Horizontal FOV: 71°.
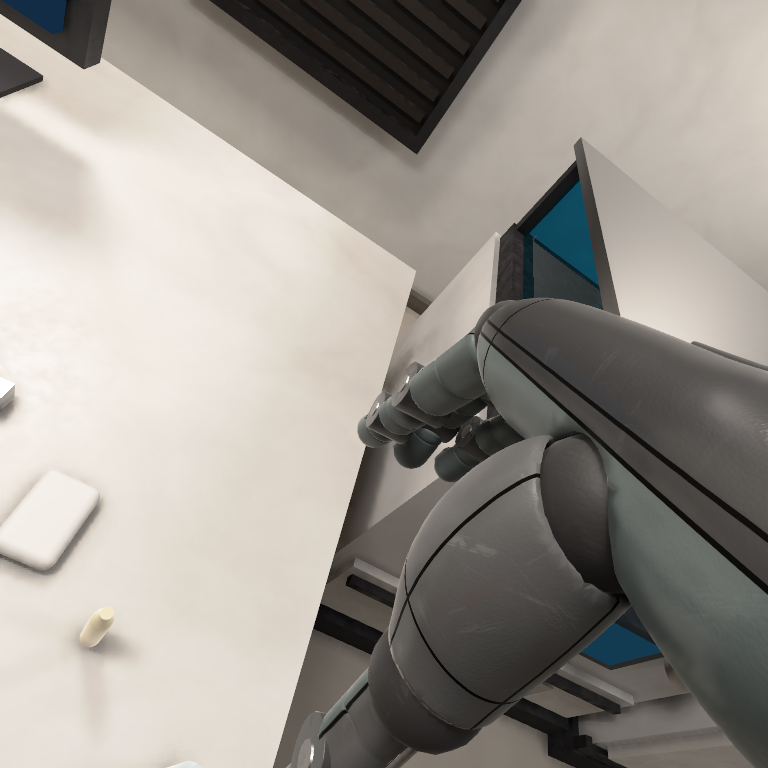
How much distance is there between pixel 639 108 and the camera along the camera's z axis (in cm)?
230.9

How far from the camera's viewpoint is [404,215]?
9.349 ft

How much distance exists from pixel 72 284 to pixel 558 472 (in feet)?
3.904

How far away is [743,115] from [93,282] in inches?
101.87

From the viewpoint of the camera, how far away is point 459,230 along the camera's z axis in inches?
112.06

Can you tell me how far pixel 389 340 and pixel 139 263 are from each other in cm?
66.3

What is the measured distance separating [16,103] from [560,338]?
1598 millimetres

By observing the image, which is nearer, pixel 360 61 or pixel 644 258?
pixel 644 258

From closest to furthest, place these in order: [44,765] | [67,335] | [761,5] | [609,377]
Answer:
[609,377] < [44,765] < [67,335] < [761,5]

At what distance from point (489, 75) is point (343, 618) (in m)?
2.284

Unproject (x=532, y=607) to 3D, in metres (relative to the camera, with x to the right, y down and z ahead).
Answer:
(0.024, 0.035, 0.084)

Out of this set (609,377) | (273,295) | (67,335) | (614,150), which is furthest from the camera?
(614,150)

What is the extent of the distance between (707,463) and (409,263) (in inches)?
120.29

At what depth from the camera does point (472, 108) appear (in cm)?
243.6

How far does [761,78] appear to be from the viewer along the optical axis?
2156mm

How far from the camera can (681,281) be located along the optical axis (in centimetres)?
125.1

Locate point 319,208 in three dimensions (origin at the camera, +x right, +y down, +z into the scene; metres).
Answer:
(-0.206, -0.560, 1.699)

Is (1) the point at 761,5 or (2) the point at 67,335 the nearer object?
(2) the point at 67,335

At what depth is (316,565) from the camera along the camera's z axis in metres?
1.002

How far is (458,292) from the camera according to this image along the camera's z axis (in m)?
1.820

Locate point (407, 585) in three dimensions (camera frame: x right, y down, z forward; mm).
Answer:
(4, 38, 101)

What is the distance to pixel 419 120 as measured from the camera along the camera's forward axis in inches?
94.56

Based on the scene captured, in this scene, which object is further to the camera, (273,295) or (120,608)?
(273,295)
